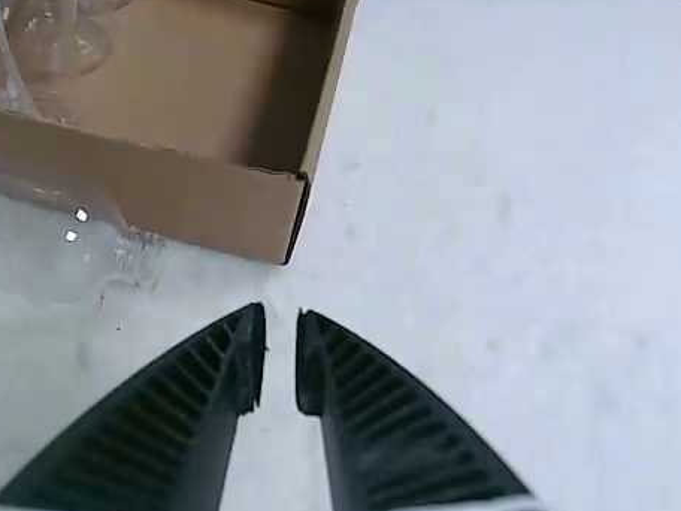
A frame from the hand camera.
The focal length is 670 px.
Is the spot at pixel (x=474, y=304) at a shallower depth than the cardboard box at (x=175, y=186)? Nope
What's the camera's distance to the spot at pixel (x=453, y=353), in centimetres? It's roughly 24.4 centimetres from the lens.
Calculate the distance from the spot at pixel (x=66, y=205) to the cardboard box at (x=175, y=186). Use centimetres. About 4.9 centimetres, straight-line.
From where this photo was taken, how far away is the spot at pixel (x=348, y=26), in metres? Roughly 0.245 metres.
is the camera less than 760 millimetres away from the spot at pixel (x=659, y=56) Yep
